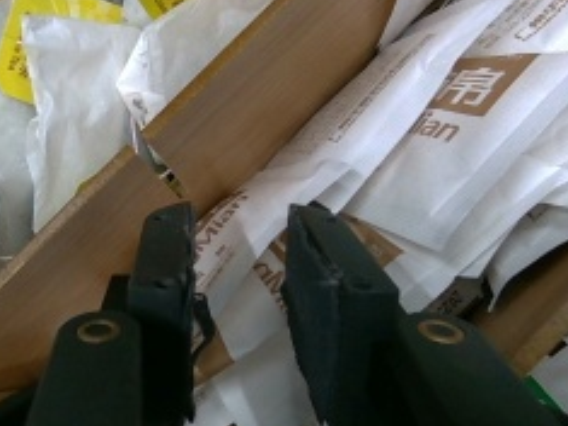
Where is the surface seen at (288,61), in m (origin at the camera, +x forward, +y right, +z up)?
(0.117, 0.001, 0.033)

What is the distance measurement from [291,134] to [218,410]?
0.070 meters

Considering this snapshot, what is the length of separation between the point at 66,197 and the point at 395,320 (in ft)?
0.252

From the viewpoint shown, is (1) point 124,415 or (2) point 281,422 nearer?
(1) point 124,415

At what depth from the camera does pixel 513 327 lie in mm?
96

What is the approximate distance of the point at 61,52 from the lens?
107mm

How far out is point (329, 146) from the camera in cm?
12.2

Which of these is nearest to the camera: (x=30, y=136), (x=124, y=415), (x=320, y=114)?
(x=124, y=415)

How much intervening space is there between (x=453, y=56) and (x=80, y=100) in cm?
8.4

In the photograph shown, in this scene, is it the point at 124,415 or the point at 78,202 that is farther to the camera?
the point at 78,202

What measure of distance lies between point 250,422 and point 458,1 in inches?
4.24

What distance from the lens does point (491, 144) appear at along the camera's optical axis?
10.8 cm

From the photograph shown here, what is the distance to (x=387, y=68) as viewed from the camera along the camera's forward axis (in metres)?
0.129

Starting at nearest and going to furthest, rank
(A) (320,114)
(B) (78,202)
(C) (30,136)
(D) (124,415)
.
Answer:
(D) (124,415)
(B) (78,202)
(C) (30,136)
(A) (320,114)

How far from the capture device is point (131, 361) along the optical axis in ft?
0.205

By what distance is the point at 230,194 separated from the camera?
0.134 meters

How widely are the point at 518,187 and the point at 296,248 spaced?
0.047 m

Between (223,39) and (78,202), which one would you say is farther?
(223,39)

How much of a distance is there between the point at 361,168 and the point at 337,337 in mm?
54

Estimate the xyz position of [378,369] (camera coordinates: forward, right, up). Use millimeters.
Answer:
(72, 12, -20)

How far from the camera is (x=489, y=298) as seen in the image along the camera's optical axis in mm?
112

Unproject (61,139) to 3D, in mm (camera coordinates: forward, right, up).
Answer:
(109, -48, 16)

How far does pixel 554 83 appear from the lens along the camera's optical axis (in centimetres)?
11.0
